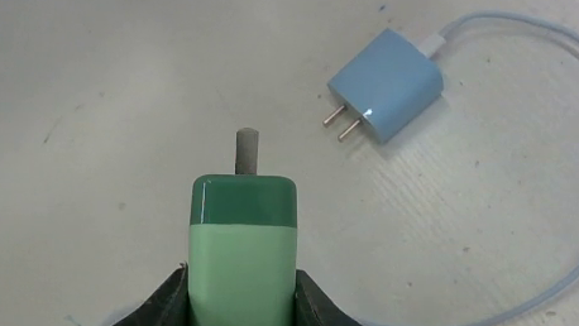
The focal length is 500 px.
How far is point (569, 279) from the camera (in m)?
0.212
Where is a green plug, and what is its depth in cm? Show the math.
Position in the image: (243, 233)
Endpoints: (188, 264), (294, 268)
Size in pixels = sqrt((294 - 188)**2 + (268 - 264)**2) = 106 px
True size ~ 2.6 cm
Depth = focal length * true size / size in pixels = 500 * 2.6 / 106 = 12.3 cm
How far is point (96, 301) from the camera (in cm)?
31.5
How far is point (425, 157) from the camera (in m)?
0.256
